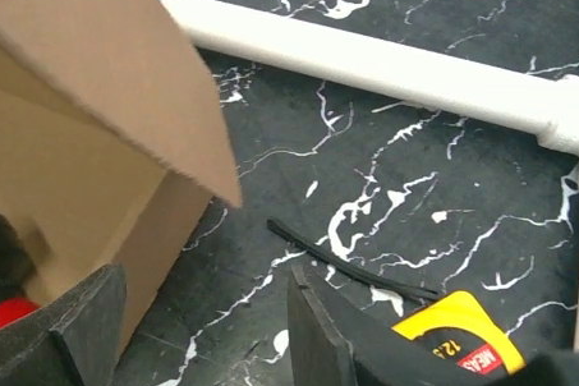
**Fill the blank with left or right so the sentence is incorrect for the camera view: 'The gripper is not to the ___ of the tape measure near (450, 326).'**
left

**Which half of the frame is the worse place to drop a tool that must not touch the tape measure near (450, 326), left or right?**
right

